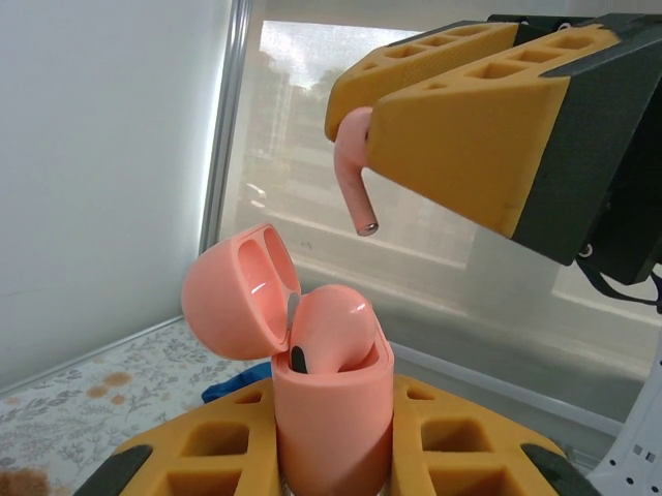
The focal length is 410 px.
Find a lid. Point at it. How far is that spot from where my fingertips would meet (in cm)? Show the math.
Where the fingertips would meet: at (334, 399), depth ≈ 9.3 cm
Lid: at (242, 286), depth ≈ 6.3 cm
Forward = object depth − fingertip depth = 6.3 − 9.3 = -3.0 cm
Right of the fingertips ≈ -1.5 cm
Down from the fingertips ≈ -2.9 cm
Total distance = √(forward² + right² + down²) = √((-3.0)² + (-1.5)² + (-2.9)²) = 4.4 cm
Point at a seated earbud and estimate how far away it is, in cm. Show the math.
Position in the image: (334, 328)
Opposite edges: (292, 329), (375, 329)
Span in pixels = 375 − 292 = 83 px
Actual span ≈ 1.4 cm
Depth = focal length × actual span / span in pixels = 410 × 1.4 / 83 = 6.9 cm
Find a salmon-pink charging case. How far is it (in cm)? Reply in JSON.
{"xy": [334, 415], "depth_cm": 6.2}
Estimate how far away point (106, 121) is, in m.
0.660
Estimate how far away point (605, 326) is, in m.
0.718
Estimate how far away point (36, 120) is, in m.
0.565
